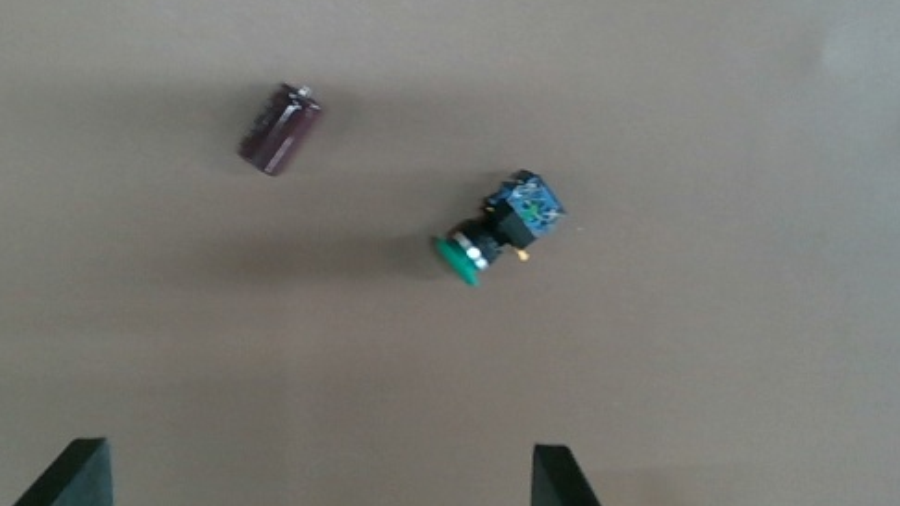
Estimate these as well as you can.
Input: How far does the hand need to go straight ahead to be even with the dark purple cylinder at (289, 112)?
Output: Estimated 0.273 metres.
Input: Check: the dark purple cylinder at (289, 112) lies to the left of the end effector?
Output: Yes
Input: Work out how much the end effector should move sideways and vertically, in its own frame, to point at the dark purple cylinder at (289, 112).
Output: Move the gripper 0.037 metres to the left and 0.079 metres up.
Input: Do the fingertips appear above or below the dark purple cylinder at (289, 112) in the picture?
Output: In the picture, the fingertips are below the dark purple cylinder at (289, 112).
